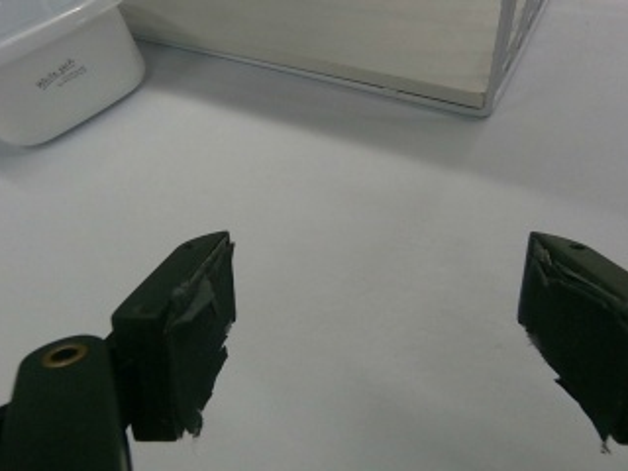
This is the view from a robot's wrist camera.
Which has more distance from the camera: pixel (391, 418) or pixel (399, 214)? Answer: Pixel (399, 214) is further.
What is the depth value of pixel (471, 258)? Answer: Around 186 mm.
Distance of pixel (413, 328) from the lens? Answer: The camera is 171 mm from pixel (413, 328).
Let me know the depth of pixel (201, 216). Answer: It's 227 mm away.
